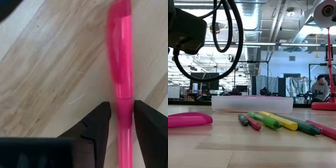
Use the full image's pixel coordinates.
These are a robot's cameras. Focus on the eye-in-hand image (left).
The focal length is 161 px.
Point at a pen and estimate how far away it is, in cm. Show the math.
Pixel: (121, 64)
Endpoints: (112, 81), (133, 81)
Size in pixels = 133 - 112 = 21 px
Physical size ≈ 1.2 cm
Depth = focal length · physical size / size in pixels = 161 · 1.2 / 21 = 9.2 cm
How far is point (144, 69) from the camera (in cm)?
9.2
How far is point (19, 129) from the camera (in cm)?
8.9
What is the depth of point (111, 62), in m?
0.089
